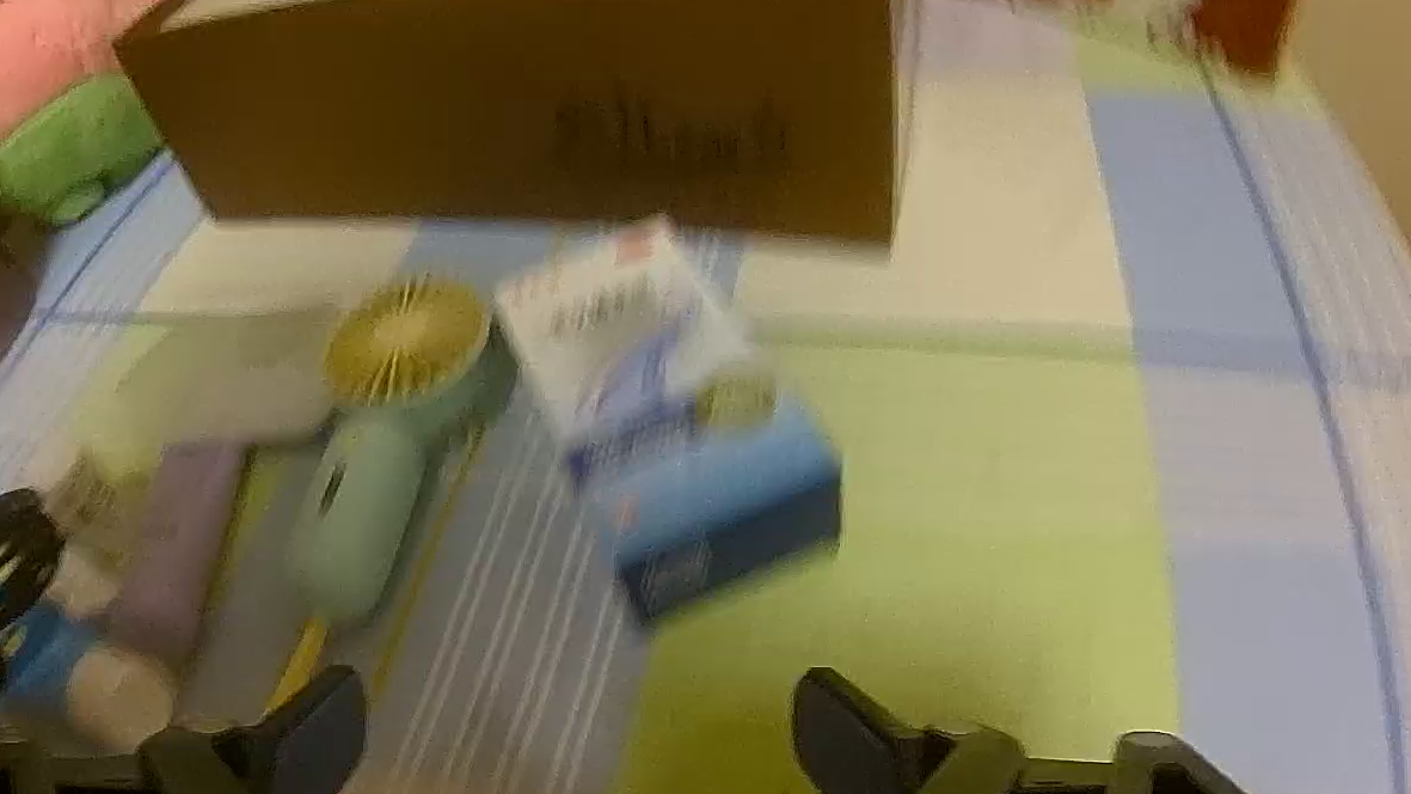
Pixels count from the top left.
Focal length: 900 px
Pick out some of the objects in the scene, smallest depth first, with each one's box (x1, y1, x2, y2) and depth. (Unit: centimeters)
- blue and white box: [497, 220, 841, 618], 22.4 cm
- green handled brush: [270, 276, 496, 709], 28.5 cm

